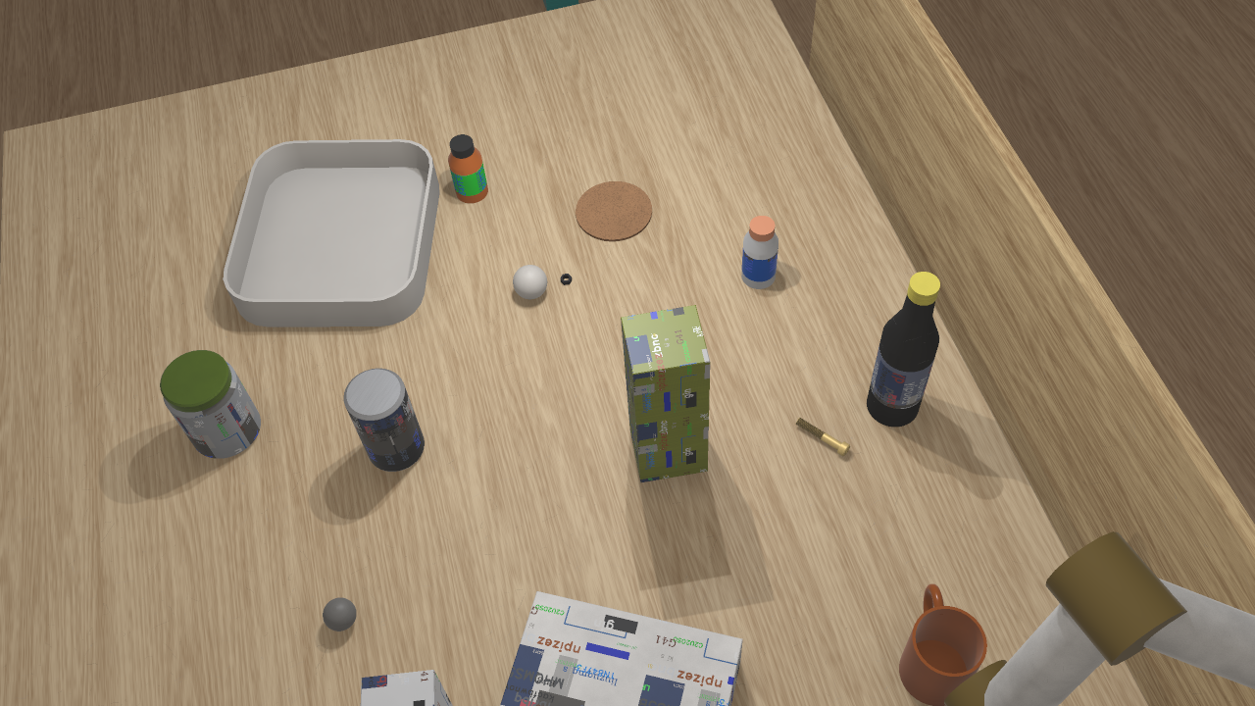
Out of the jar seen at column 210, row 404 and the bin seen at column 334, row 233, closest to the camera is the jar.
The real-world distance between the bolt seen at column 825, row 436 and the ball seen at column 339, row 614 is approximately 1.8 feet.
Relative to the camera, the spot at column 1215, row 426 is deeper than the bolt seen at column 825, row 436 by 3.0 feet.
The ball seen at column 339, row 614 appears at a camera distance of 4.0 feet.
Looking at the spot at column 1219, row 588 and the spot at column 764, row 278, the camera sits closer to the spot at column 1219, row 588.
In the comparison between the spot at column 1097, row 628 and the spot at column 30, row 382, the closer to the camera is the spot at column 1097, row 628.
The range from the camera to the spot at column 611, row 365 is 4.7 feet.
